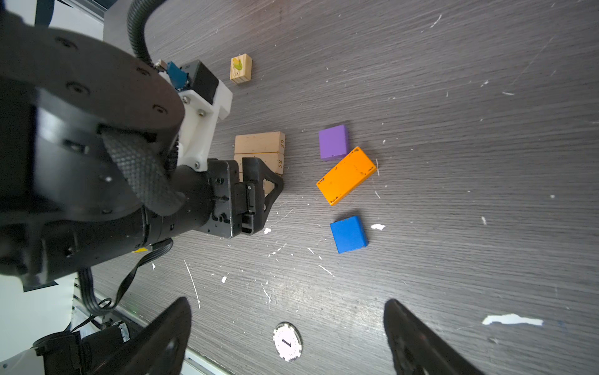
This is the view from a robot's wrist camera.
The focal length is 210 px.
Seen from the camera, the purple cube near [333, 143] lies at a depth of 8.9 inches.
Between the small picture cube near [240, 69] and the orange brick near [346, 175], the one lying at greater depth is the small picture cube.
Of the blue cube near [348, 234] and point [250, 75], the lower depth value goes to the blue cube near [348, 234].
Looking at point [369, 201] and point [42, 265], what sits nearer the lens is point [42, 265].
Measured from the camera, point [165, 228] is 6.0 inches away.
